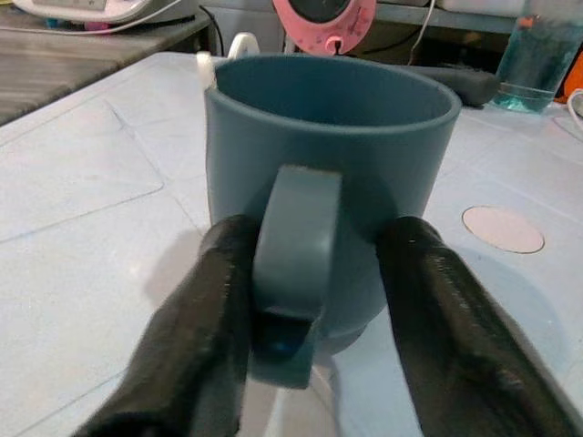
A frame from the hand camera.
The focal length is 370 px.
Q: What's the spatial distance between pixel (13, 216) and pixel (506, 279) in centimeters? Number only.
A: 25
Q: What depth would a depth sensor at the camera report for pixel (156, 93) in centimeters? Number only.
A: 38
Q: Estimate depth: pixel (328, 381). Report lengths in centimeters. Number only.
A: 13
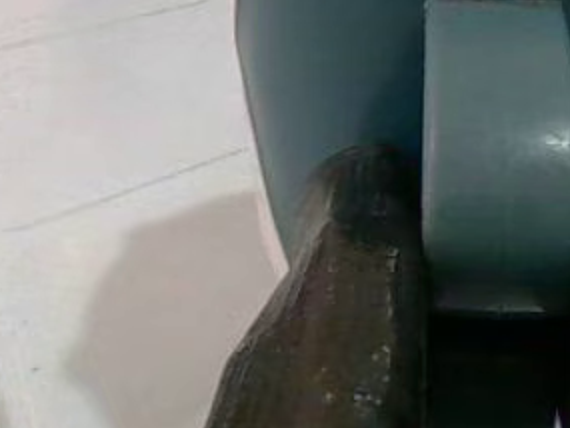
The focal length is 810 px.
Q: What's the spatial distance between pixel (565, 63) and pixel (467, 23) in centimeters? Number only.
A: 1
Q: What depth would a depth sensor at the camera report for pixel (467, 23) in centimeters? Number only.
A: 8
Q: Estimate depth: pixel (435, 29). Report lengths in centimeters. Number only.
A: 8
